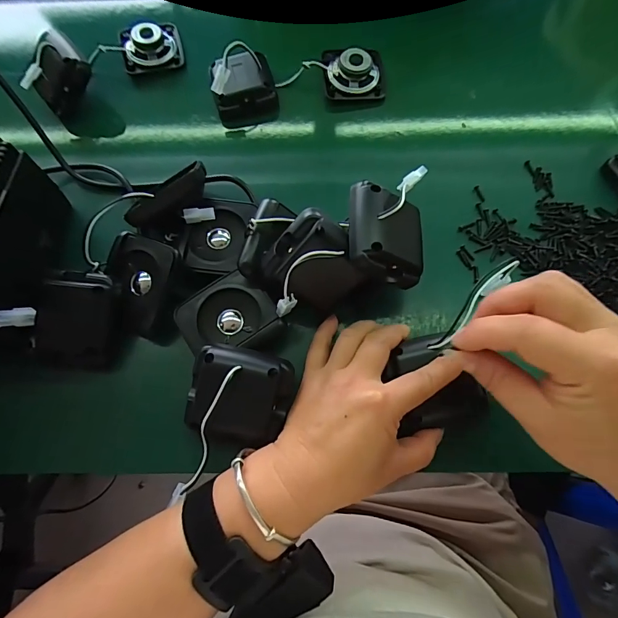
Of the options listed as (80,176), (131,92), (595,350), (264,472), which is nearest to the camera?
(595,350)

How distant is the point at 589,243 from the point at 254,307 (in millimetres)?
291

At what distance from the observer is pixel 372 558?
0.340m

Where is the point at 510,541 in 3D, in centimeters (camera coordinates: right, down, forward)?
(20.7, 23.9, 39.5)

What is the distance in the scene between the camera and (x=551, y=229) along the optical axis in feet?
1.113

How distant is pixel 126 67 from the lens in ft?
1.392

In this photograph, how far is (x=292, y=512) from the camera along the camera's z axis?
0.220 meters

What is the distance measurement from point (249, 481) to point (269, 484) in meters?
0.013

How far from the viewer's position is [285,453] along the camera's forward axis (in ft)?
0.782

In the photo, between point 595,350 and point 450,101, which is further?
point 450,101

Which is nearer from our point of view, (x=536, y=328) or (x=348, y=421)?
(x=536, y=328)

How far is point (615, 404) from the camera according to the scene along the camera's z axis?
17.1 cm

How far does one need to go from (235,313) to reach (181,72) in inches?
12.40

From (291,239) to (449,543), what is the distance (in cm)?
35.5

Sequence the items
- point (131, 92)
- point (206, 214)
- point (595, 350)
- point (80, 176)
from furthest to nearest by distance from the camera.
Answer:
point (131, 92) > point (80, 176) > point (206, 214) > point (595, 350)

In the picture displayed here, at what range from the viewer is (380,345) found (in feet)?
0.886

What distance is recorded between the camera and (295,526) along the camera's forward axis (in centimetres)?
22.2

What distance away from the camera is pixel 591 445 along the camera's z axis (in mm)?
181

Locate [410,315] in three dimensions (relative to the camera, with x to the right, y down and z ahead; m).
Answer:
(0.084, 0.005, 0.318)

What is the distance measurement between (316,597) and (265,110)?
16.96 inches

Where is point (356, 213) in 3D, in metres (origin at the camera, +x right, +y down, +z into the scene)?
(0.034, -0.068, 0.275)

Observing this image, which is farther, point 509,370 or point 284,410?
point 284,410

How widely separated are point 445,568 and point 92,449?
398 mm
